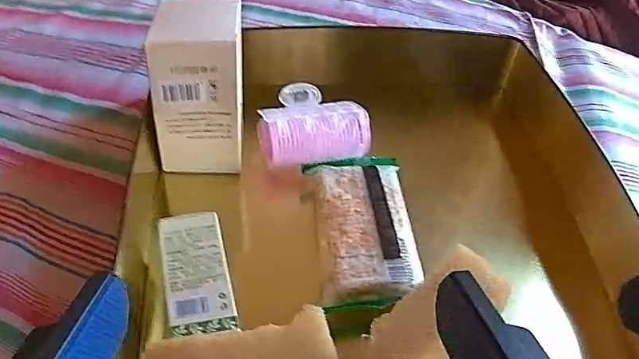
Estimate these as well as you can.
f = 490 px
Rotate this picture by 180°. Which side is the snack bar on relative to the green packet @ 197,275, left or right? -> left
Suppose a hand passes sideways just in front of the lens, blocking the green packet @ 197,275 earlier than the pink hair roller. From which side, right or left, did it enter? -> left
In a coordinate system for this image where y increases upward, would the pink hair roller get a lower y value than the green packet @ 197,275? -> no
